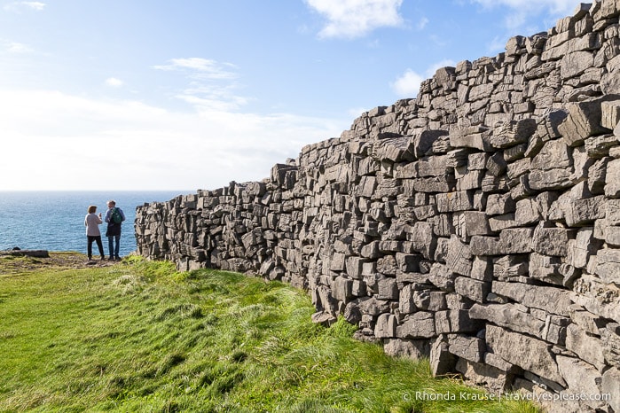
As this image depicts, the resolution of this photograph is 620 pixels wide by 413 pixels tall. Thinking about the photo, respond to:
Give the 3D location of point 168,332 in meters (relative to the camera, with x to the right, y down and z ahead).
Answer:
(-3.08, 2.74, 10.05)

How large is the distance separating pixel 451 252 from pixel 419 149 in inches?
70.6

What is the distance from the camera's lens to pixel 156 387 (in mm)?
7809

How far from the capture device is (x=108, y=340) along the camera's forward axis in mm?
10258

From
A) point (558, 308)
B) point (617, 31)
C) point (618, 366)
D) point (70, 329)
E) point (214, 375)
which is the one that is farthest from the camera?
point (70, 329)

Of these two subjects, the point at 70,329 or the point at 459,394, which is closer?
the point at 459,394

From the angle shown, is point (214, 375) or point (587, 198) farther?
point (214, 375)

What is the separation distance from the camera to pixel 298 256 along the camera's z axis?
12.6 m

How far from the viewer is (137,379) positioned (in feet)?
26.9

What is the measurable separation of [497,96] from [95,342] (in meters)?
11.3

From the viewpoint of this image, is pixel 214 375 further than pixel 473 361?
Yes

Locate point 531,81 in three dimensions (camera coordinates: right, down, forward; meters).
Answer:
(5.25, -2.95, 10.98)

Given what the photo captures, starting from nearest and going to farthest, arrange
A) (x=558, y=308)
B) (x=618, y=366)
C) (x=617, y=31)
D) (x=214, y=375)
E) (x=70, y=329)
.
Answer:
(x=618, y=366) → (x=558, y=308) → (x=214, y=375) → (x=617, y=31) → (x=70, y=329)

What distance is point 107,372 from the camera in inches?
340

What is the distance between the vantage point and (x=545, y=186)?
5.61m

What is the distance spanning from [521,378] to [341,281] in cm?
393

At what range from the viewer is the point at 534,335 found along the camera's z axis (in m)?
5.55

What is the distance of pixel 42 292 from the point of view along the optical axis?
15.4m

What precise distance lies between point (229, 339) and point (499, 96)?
28.8ft

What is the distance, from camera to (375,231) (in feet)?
27.9

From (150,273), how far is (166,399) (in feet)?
36.6

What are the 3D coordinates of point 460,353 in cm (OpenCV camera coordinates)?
(209, 203, 642)

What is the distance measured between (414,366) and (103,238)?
60.7m
